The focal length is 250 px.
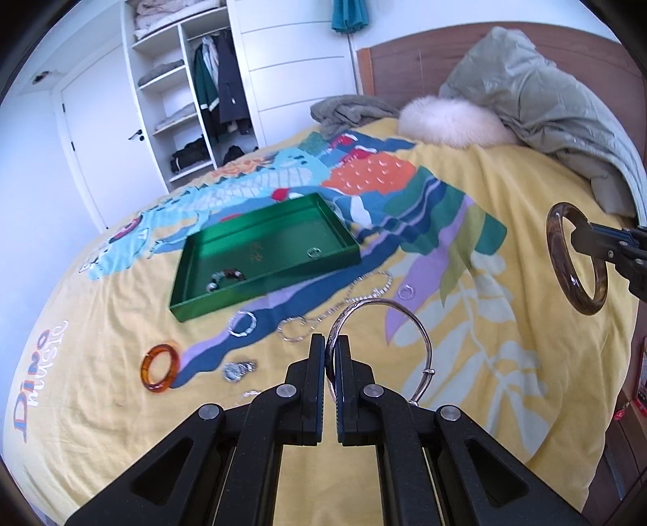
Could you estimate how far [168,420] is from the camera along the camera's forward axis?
22.0cm

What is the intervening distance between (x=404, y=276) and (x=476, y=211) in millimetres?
156

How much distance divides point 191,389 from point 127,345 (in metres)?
0.181

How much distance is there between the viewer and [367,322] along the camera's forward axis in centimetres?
29.2

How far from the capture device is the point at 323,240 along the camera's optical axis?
0.431m

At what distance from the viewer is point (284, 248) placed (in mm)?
429

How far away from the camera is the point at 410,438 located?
5.3 cm

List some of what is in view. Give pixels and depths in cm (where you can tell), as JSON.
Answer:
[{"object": "bead bracelet", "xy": [226, 279]}, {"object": "orange bangle", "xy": [159, 368]}, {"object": "small ring", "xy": [406, 291]}, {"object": "twisted hoop", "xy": [242, 324]}, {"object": "silver chain", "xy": [364, 295]}, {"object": "green tray", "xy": [194, 308], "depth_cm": 32.6}]

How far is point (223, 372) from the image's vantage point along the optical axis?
26.7cm

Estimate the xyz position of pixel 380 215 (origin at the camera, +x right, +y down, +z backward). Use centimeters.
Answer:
(9.3, -10.9, -43.5)

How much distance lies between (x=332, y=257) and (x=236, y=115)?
147.9 cm

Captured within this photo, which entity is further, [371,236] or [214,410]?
[371,236]

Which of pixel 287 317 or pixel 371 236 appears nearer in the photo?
pixel 287 317

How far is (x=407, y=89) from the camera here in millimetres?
867

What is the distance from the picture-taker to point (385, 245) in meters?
0.377

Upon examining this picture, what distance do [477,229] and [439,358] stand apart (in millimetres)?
197

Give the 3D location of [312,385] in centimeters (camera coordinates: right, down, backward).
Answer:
(-0.6, 3.8, -8.1)

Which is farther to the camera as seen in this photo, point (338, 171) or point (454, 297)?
point (338, 171)
